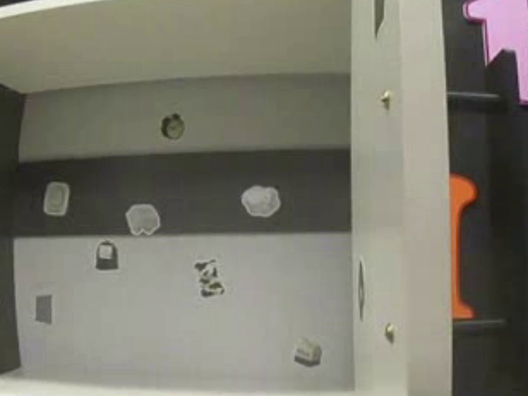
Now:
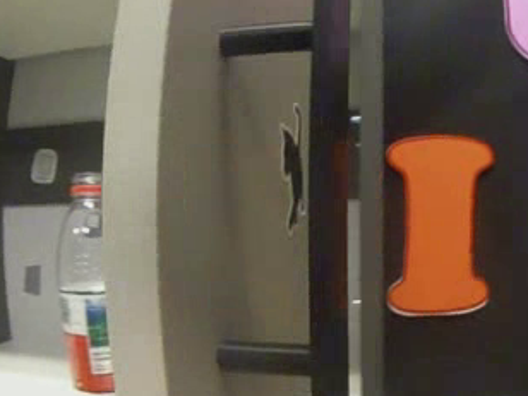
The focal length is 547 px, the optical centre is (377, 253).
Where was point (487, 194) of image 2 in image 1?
[471, 226]
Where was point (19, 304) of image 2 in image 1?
[30, 332]
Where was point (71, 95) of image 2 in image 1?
[81, 131]
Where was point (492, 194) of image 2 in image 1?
[476, 226]
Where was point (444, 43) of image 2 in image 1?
hidden
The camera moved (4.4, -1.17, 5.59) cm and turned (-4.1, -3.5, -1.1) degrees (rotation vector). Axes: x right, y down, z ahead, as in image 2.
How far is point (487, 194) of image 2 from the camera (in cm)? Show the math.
Same point in image 1: (471, 226)
Lens distortion: too large to triangulate
Depth by eye: about 82.8 cm
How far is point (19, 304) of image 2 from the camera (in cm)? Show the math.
Same point in image 1: (30, 332)
Lens distortion: too large to triangulate
Depth by eye: about 65.9 cm
